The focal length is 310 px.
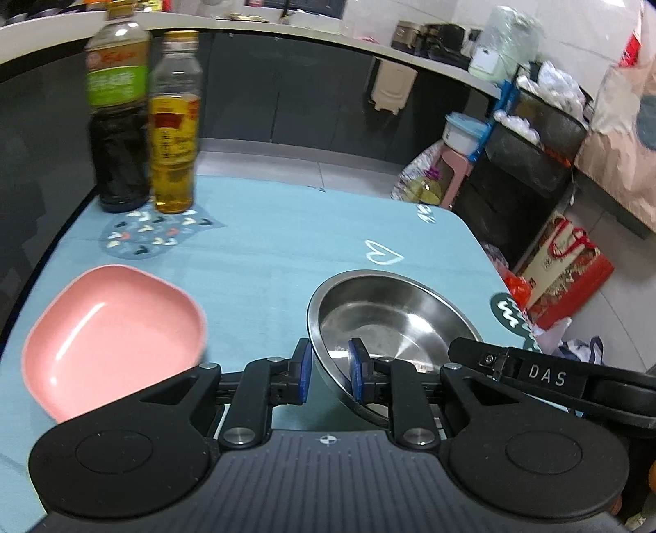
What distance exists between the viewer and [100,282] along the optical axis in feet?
0.692

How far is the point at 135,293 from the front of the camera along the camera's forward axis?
22.2 cm

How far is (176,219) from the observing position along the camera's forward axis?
332mm

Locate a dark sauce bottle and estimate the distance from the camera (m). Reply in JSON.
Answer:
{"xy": [117, 122], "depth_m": 0.246}

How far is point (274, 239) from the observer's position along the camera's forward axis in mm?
343

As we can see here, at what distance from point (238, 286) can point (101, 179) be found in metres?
0.222

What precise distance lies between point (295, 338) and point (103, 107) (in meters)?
0.311

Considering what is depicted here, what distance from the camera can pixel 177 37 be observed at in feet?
0.674

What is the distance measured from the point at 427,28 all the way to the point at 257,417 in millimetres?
1915

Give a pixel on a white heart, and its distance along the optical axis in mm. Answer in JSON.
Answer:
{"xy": [383, 254], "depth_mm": 370}

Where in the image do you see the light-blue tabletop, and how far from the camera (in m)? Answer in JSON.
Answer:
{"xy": [267, 242], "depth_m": 0.337}

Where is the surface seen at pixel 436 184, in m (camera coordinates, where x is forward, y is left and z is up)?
(1.209, -0.461, 0.382)

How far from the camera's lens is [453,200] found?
119.9 centimetres

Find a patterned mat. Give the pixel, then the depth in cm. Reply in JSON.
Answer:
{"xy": [156, 238], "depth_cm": 30.0}

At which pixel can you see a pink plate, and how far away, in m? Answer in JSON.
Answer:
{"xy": [110, 328], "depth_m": 0.203}

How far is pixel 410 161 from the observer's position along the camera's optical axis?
1.717 metres

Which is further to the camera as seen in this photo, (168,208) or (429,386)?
(168,208)

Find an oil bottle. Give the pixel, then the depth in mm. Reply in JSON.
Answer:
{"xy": [174, 127], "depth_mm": 265}

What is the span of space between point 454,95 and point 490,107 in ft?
0.838

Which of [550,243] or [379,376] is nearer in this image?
[379,376]

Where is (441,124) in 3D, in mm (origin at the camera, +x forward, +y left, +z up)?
(1539, -657, 871)

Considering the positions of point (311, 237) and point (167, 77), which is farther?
point (311, 237)

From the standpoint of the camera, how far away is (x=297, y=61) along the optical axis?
125.4cm
